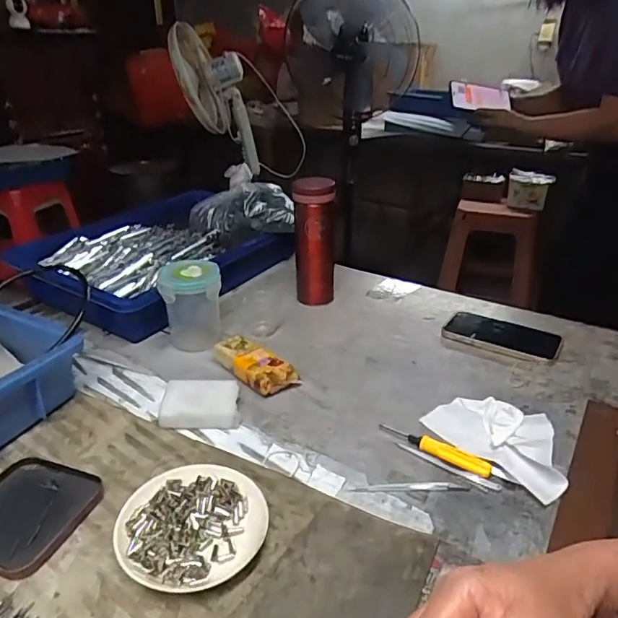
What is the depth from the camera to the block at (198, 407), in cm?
57.3
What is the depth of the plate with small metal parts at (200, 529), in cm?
42.7
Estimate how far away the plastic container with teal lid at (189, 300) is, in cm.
68.1
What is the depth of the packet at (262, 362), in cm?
62.9
